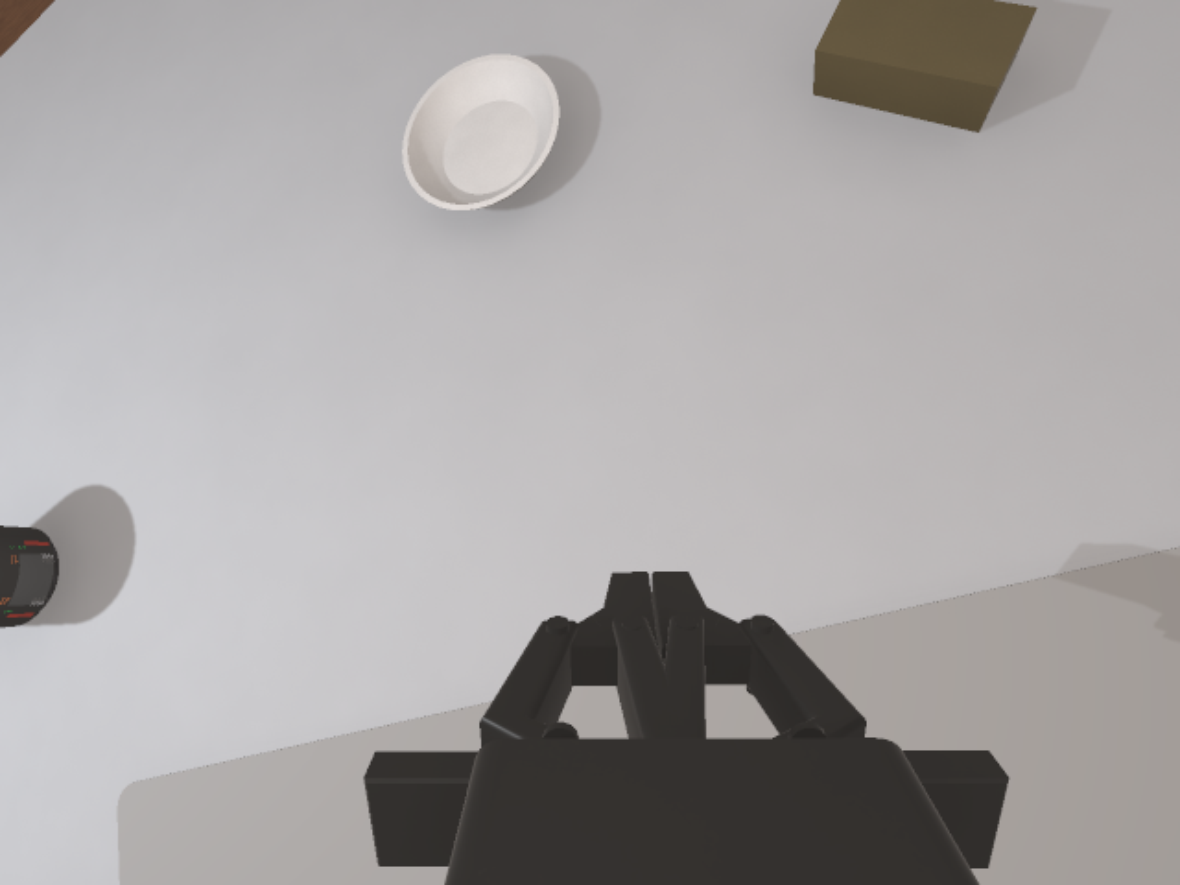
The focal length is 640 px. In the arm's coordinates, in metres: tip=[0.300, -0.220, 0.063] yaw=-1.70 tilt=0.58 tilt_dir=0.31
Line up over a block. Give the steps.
Block: at (920, 56)
Going straight down, the gripper lands at: (702, 583)
Offset right in the picture ≈ 0.091 m
Offset up in the picture ≈ 0.191 m
Picture right, in the arm's axes = (cos(yaw), sin(yaw)) = (cos(-1.70), sin(-1.70)) = (-0.129, -0.992)
Picture up, in the arm's axes = (-sin(yaw), cos(yaw)) = (0.992, -0.129)
Move = offset right × picture right + offset up × picture up = 0.091 × (-0.129, -0.992) + 0.191 × (0.992, -0.129) = (0.178, -0.115) m
Goal = tip + move = (0.300, -0.220) + (0.178, -0.115) = (0.478, -0.335) m
Distance to move = √(0.178² + (-0.115)²) = 0.212 m
Already lined up (within 0.02 m)? 0.212 ≥ 0.02, so no
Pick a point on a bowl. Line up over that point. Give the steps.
Bowl: at (480, 131)
Going straight down, the gripper lands at: (702, 583)
Offset right in the picture ≈ -0.100 m
Offset up in the picture ≈ 0.219 m
Picture right, in the arm's axes = (cos(yaw), sin(yaw)) = (cos(-1.70), sin(-1.70)) = (-0.129, -0.992)
Picture up, in the arm's axes = (-sin(yaw), cos(yaw)) = (0.992, -0.129)
Move = offset right × picture right + offset up × picture up = -0.100 × (-0.129, -0.992) + 0.219 × (0.992, -0.129) = (0.230, 0.071) m
Goal = tip + move = (0.300, -0.220) + (0.230, 0.071) = (0.530, -0.149) m
Distance to move = √(0.230² + 0.071²) = 0.241 m
Already lined up (within 0.02 m)? 0.241 ≥ 0.02, so no
